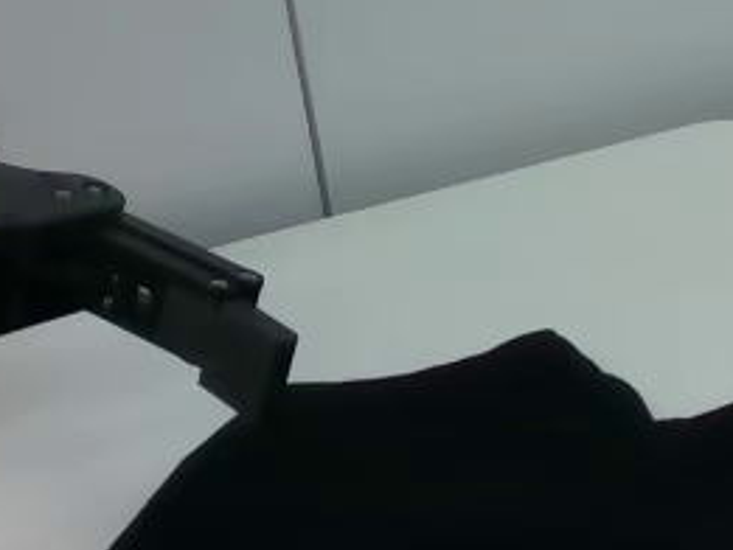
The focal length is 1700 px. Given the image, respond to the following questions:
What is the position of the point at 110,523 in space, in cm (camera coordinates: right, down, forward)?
(-8.6, 8.4, 58.8)

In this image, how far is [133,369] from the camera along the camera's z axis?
0.684m

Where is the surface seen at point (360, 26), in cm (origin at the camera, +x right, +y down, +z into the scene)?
(-0.3, -11.9, 80.7)

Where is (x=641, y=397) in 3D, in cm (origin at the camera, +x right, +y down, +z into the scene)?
(9.6, 4.3, 59.5)

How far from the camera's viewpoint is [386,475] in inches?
22.49

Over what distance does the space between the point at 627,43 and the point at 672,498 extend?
1.204 ft

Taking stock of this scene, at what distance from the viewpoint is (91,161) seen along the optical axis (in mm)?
799

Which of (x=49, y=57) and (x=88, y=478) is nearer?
(x=88, y=478)

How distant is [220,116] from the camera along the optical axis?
2.649 ft

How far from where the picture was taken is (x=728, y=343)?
620mm

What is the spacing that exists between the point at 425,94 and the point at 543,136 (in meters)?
0.068

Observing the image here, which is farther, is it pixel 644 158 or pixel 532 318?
pixel 644 158

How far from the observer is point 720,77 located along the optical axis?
2.852 feet

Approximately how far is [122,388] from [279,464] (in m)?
0.109

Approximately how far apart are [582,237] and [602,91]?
6.03 inches

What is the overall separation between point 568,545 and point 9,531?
0.197 meters

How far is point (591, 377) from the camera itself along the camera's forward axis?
1.992 feet

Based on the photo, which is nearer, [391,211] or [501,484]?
[501,484]

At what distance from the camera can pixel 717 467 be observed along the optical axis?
1.791ft

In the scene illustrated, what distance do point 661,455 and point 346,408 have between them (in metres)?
0.121

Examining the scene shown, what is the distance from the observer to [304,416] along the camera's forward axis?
61.5cm
